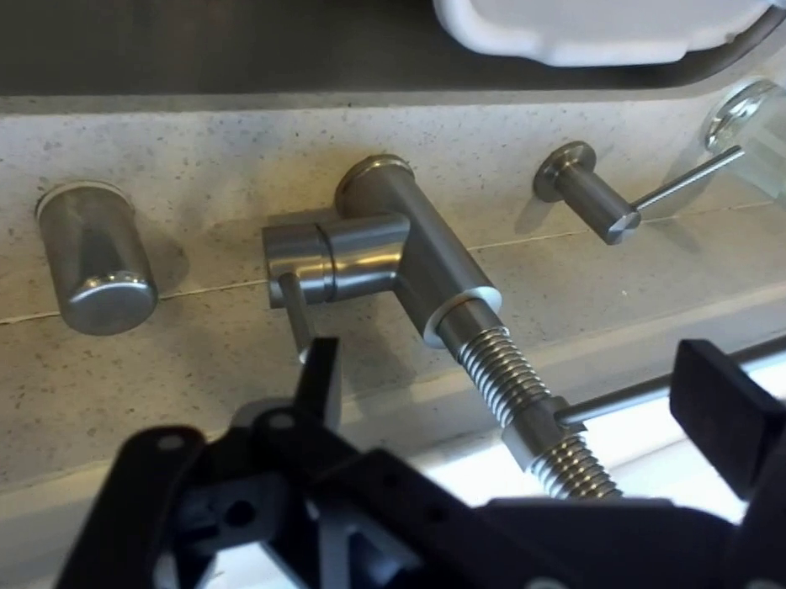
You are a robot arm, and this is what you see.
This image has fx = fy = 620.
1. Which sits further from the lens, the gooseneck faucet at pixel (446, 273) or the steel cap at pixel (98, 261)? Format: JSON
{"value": "gooseneck faucet"}
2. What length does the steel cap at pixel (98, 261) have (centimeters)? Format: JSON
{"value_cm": 7.7}
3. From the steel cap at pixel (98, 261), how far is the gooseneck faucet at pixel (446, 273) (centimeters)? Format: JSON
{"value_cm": 16.7}
